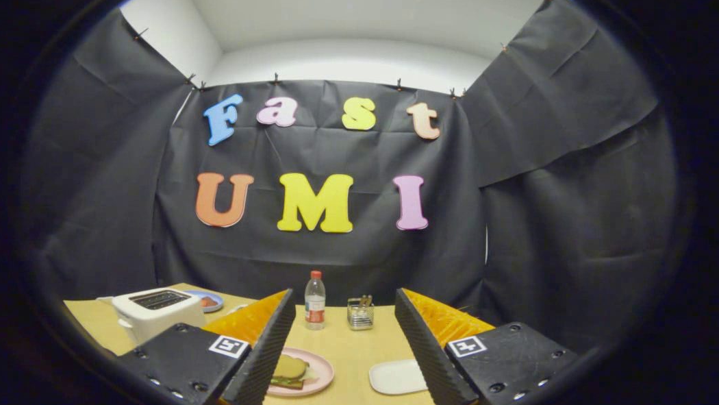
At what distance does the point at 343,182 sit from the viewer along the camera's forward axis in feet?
3.572

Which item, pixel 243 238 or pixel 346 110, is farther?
pixel 346 110

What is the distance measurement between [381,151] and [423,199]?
0.361 meters

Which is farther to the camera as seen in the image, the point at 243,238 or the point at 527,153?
the point at 243,238

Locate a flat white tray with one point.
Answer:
(396, 376)

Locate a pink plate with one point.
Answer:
(322, 374)

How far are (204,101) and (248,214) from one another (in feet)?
3.178

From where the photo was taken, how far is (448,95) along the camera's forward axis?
49.11 inches

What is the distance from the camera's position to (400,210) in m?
1.080

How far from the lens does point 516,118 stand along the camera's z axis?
0.774 meters

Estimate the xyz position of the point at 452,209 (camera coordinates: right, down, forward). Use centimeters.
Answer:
(48.5, 4.5, 108.4)

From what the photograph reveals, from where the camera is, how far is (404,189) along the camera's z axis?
1.099 meters

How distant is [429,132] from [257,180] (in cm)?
99.1

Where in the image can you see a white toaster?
[155, 313]

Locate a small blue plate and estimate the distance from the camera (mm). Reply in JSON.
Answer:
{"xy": [208, 300], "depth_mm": 616}

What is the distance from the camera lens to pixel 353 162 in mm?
1114

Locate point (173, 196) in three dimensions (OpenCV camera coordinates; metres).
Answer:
(-0.982, -0.023, 0.853)

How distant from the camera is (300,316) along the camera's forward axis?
69.6 cm

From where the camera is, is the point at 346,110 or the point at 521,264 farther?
the point at 346,110

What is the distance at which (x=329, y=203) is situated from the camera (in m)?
1.061

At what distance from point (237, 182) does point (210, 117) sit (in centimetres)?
56.6

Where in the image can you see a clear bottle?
(316,299)

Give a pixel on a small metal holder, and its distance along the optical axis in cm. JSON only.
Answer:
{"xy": [359, 313], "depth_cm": 61.2}
